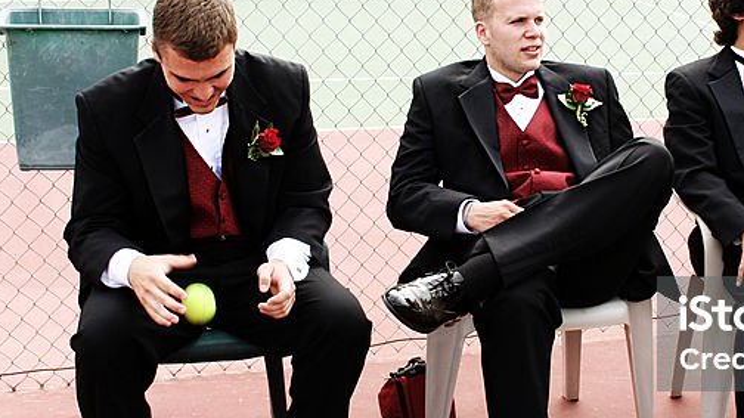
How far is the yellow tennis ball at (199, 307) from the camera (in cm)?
326.0
